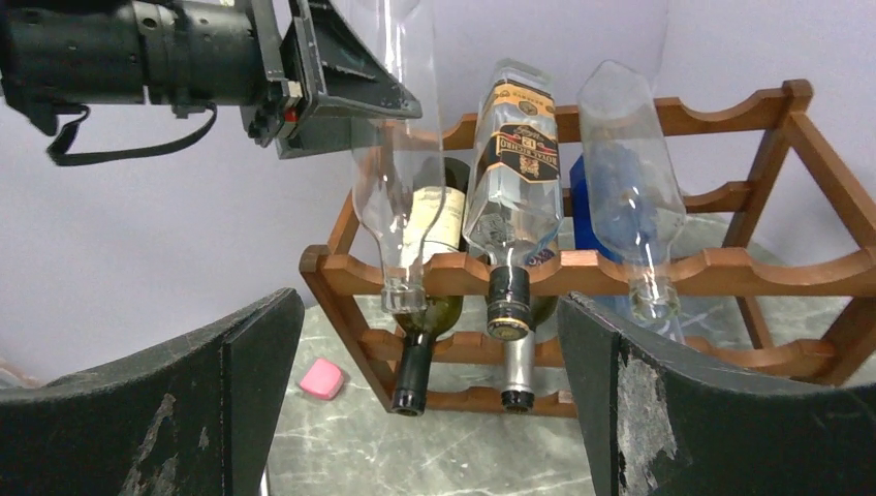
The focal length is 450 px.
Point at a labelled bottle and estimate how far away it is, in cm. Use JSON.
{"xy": [515, 190], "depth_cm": 33.7}
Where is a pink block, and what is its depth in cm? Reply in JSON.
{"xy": [320, 382], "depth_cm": 56.5}
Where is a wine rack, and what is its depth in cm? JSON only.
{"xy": [719, 273], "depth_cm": 30.2}
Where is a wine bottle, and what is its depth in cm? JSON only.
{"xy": [519, 397], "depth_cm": 37.2}
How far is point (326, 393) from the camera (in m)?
0.556
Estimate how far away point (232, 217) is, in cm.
57.9
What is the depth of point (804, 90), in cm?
40.2
